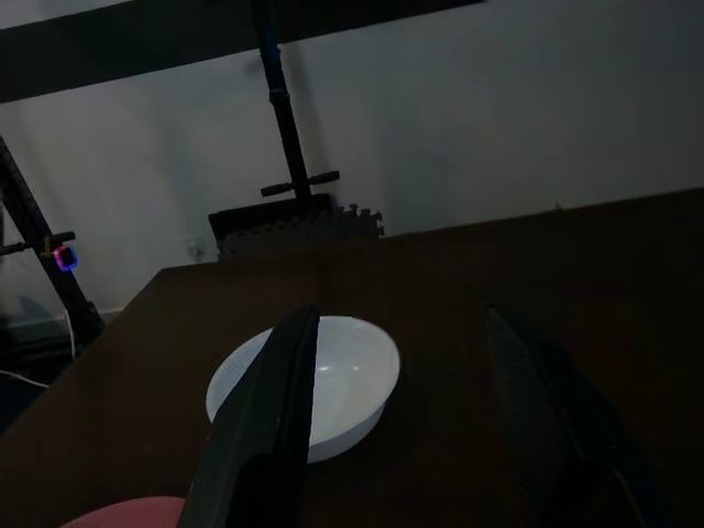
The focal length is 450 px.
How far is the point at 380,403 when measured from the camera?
310mm

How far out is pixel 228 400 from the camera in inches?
2.97

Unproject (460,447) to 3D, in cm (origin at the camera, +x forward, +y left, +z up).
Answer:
(29.2, -6.8, -12.5)

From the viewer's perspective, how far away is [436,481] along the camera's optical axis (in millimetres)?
273

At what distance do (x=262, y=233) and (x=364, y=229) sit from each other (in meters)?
0.313

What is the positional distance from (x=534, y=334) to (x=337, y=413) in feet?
0.901

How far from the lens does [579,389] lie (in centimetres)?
7.5

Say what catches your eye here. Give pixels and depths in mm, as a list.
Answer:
- white bowl (350, 385): 354 mm

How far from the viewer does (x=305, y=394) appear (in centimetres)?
8.2

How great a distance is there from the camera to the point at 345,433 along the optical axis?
286 millimetres

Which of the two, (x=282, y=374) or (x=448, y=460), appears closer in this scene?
(x=282, y=374)

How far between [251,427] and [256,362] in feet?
0.054

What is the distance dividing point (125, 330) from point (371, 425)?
0.367 m

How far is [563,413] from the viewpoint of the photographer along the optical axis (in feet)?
0.234

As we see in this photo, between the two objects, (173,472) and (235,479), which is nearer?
(235,479)

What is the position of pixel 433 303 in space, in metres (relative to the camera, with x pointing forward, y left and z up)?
(0.458, -0.080, -0.047)

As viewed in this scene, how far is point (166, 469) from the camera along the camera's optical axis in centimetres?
32.7

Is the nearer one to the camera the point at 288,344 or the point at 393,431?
the point at 288,344
